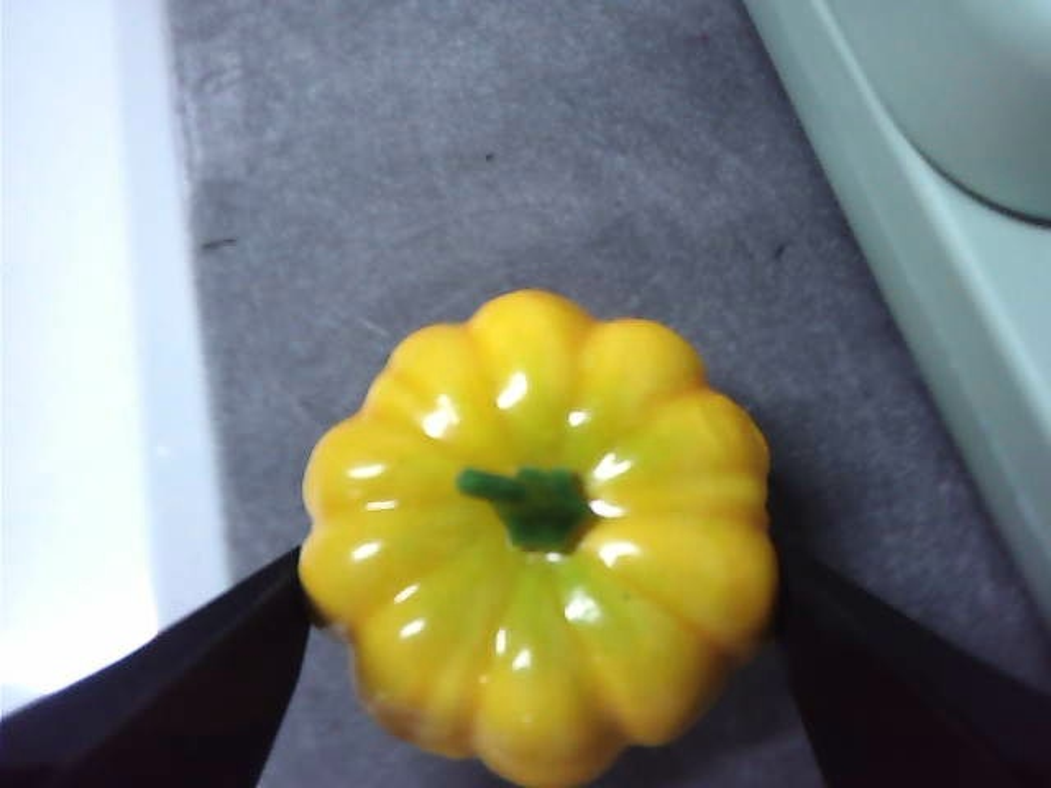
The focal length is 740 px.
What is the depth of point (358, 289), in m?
0.19
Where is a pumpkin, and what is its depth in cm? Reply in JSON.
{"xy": [542, 526], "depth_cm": 10.3}
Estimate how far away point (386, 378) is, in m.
0.12
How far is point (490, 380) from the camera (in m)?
0.11
